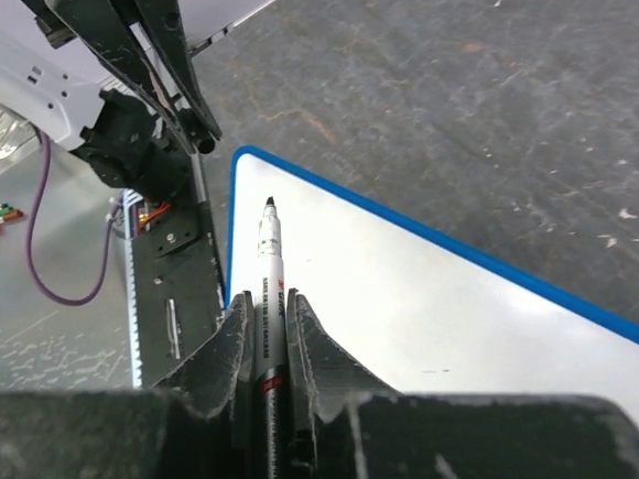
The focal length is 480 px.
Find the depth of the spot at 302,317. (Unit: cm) That's 11.4 cm.
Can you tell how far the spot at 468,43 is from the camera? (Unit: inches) Roughly 20.1 in from the viewpoint.
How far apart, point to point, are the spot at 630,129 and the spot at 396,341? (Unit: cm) That's roughly 28.0 cm.
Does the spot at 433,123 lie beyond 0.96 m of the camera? No.
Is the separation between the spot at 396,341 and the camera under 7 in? No.
